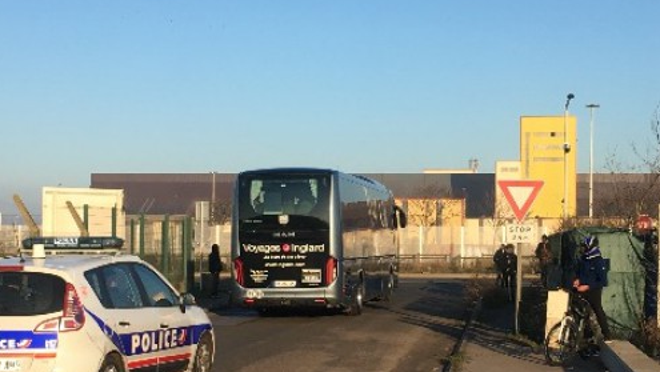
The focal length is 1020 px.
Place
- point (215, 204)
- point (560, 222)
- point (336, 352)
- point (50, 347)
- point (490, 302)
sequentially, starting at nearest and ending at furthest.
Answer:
point (50, 347) < point (336, 352) < point (490, 302) < point (560, 222) < point (215, 204)

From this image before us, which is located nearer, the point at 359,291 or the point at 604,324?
the point at 604,324

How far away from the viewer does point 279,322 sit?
2297 centimetres

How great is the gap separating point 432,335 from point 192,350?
8517 mm

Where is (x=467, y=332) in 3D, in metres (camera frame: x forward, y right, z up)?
(19.41, 2.63, -2.80)

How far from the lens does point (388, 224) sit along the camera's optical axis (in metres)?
30.6

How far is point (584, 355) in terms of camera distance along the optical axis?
14343 millimetres

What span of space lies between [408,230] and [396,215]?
91.4 feet

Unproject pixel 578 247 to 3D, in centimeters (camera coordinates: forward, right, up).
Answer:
(1678, 410, -101)

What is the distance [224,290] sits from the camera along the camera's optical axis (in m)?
35.7

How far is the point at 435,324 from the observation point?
22.1 meters

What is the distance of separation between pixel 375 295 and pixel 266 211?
19.3ft

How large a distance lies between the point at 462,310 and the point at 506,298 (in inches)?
46.7

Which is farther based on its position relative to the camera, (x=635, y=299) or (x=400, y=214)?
(x=400, y=214)

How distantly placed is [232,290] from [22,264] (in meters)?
13.0

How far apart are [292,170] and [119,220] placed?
23.9 feet

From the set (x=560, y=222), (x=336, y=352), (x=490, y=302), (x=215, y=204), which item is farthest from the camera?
(x=215, y=204)

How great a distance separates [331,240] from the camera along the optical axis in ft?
73.0

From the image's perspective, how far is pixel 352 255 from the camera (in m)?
23.8

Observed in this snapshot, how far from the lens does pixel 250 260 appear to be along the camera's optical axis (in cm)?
2259

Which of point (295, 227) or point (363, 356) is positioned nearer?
point (363, 356)

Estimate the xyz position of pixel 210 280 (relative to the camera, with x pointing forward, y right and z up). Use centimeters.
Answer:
(3363, -396, -312)

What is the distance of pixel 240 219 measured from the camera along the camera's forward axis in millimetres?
22647
